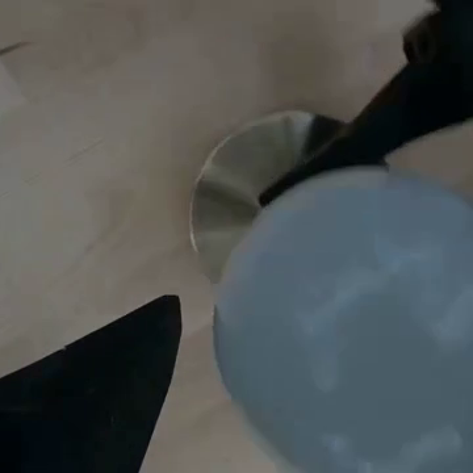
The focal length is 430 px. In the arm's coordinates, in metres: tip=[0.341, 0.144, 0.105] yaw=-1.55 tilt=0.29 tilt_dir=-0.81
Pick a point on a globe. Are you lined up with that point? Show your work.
Globe: at (380, 327)
Going straight down, the gripper lands at: (319, 311)
Gap right in the image ≈ -0.002 m
Gap up in the image ≈ 0.010 m, ignoring height (the point only appears below the landing spot because of the viewpoint)
Image right, in the arm's axes = (cos(yaw), sin(yaw)) = (cos(-1.55), sin(-1.55)) = (0.021, -1.000)
Image up, in the arm's axes = (-sin(yaw), cos(yaw)) = (1.000, 0.021)
Move = gap right · image right + gap up · image up = -0.002 · (0.021, -1.000) + 0.010 · (1.000, 0.021) = (0.010, 0.002) m
Target = tip + move = (0.341, 0.144) + (0.010, 0.002) = (0.351, 0.146) m
Length of the move = √(0.010² + 0.002²) = 0.010 m
Lined up (within 0.02 m)? 0.010 < 0.02, so yes
